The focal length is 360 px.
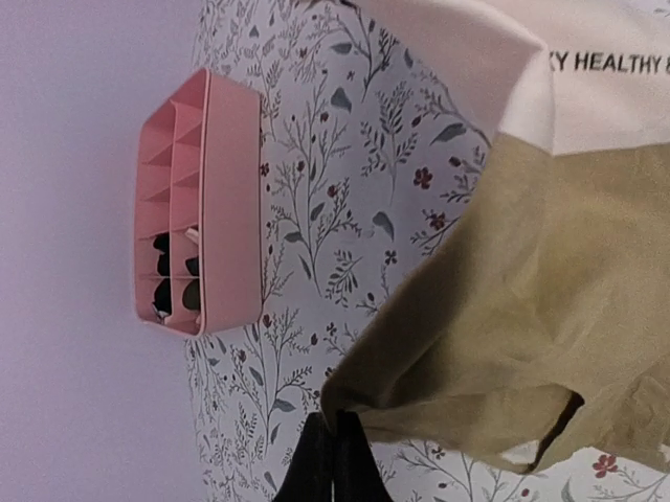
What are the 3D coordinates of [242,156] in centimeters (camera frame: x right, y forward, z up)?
(-9.9, 37.9, 9.9)

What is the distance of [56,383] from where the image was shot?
0.38 meters

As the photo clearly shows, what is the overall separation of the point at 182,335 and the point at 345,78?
0.32 metres

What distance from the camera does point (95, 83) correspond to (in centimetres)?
44.0

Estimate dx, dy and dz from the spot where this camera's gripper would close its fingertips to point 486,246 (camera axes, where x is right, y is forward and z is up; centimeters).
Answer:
(7.1, 6.2, 5.2)

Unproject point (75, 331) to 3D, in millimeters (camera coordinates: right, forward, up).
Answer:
(-366, 411, -121)

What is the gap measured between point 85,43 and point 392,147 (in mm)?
530

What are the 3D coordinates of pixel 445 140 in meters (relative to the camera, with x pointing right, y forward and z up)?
(0.086, 0.254, 0.080)

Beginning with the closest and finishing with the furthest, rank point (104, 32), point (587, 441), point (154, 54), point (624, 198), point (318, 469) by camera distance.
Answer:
point (318, 469) → point (624, 198) → point (587, 441) → point (104, 32) → point (154, 54)

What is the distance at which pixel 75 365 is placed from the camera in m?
0.40

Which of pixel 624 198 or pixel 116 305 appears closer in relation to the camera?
pixel 624 198

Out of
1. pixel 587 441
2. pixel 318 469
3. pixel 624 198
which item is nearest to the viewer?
pixel 318 469

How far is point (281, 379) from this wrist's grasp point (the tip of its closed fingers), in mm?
303

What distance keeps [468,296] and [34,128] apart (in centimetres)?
57.0

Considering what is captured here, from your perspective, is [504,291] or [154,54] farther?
[154,54]

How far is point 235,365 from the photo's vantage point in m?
0.44

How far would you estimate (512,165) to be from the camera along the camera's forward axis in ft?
0.53

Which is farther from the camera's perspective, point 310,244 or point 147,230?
point 147,230

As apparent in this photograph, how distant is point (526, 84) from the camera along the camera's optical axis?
15.6 cm

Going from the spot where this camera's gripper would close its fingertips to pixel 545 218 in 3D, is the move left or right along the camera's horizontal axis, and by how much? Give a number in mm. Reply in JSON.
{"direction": "right", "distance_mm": 109}

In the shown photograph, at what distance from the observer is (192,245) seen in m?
0.43

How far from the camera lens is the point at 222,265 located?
350 millimetres

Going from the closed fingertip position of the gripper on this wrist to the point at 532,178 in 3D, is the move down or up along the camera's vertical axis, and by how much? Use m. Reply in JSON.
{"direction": "up", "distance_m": 0.086}

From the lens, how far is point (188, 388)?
1.753 ft

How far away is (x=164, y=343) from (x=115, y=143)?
32.6 cm

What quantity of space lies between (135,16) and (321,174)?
0.50 m

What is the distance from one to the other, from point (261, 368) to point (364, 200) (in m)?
0.23
